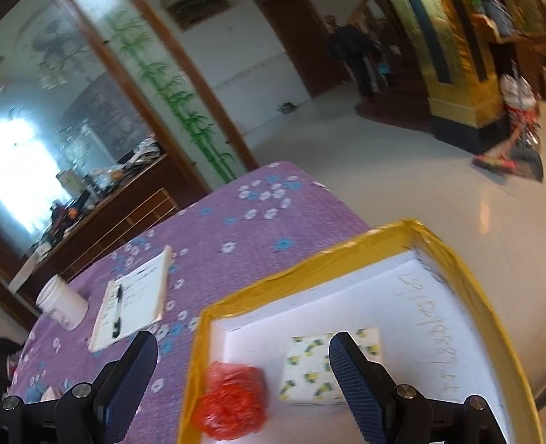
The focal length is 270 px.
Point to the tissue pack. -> x=311, y=372
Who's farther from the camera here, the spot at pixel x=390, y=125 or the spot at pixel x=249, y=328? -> spot at pixel x=390, y=125
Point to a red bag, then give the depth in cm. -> x=230, y=401, 17.2 cm
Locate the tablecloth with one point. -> x=256, y=230
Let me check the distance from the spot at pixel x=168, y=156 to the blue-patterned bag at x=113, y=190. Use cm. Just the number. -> blue-patterned bag not visible
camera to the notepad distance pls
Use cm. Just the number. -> 41.5
